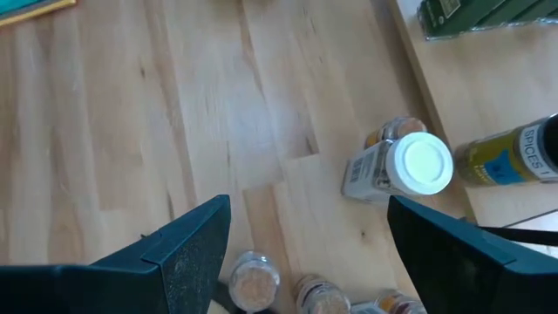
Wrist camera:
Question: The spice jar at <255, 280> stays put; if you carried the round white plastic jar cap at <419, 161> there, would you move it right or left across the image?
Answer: left

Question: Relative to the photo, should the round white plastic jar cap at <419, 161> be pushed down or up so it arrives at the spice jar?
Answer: down

